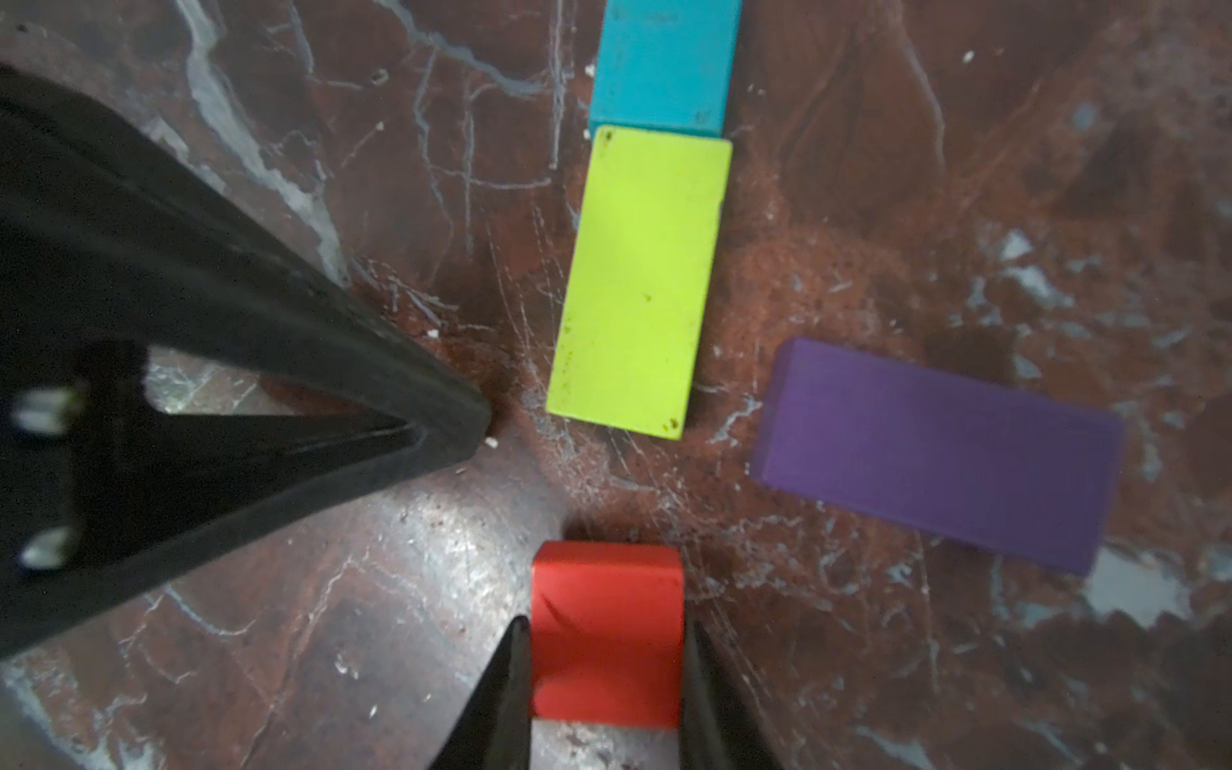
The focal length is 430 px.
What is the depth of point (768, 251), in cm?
10.3
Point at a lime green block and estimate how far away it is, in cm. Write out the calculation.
Position in the image: (647, 231)
Edge pixels: (612, 426), (666, 133)
Size in pixels = sqrt((666 - 612)**2 + (426 - 133)**2) = 298 px
True size ~ 5.9 cm
Depth = focal length * true size / size in pixels = 430 * 5.9 / 298 = 8.5 cm
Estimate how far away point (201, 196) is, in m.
0.069
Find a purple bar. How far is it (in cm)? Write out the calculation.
Position in the image: (982, 463)
Edge pixels: (919, 527), (956, 376)
Size in pixels = sqrt((956 - 919)**2 + (527 - 376)**2) = 155 px
True size ~ 2.8 cm
Depth = focal length * true size / size in pixels = 430 * 2.8 / 155 = 7.8 cm
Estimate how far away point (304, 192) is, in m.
0.120
